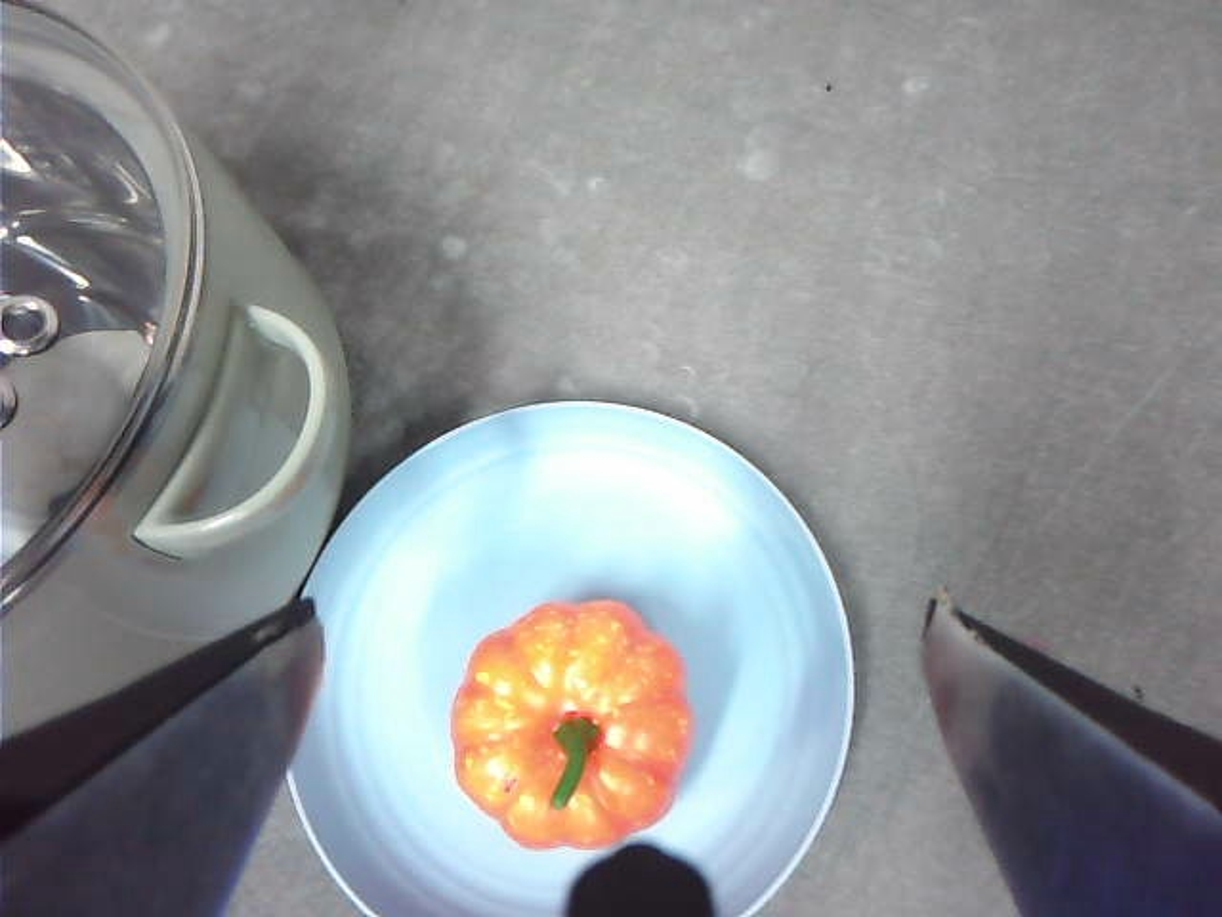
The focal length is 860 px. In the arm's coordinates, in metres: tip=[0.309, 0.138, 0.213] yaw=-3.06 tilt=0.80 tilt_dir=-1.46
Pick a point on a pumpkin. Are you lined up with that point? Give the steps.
Pumpkin: at (573, 721)
Spot straight below the gripper: (633, 736)
Gap right in the picture ≈ -0.018 m
Gap up in the picture ≈ 0.004 m
Picture right, in the arm's axes = (cos(yaw), sin(yaw)) = (cos(-3.06), sin(-3.06)) = (-0.997, -0.082)
Picture up, in the arm's axes = (-sin(yaw), cos(yaw)) = (0.082, -0.997)
Move = gap right · picture right + gap up · picture up = -0.018 · (-0.997, -0.082) + 0.004 · (0.082, -0.997) = (0.018, -0.003) m
New position = tip + move = (0.309, 0.138) + (0.018, -0.003) = (0.327, 0.135) m
Distance to move = √(0.018² + (-0.003)²) = 0.018 m
Lined up (within 0.02 m)? 0.018 < 0.02, so yes
